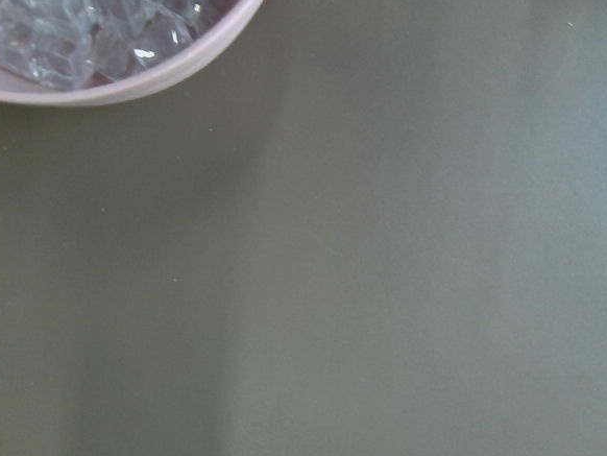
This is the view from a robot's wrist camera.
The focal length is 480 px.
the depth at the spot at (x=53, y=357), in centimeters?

27.4 cm

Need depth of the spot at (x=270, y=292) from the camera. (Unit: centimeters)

27.8 cm

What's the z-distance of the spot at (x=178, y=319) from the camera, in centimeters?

27.6 cm

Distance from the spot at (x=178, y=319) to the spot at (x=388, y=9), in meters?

0.214 m

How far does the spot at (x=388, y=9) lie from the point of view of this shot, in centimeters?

27.6 cm

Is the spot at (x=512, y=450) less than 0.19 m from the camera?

nope

